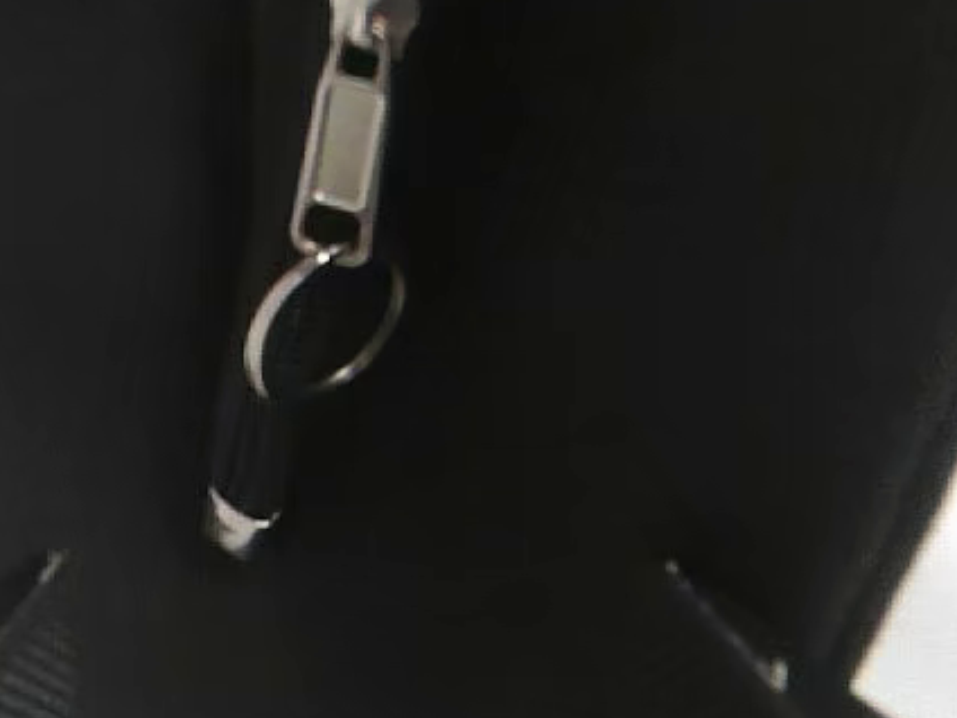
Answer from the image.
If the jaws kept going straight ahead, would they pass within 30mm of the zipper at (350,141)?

nope

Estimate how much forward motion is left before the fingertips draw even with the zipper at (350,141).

16mm

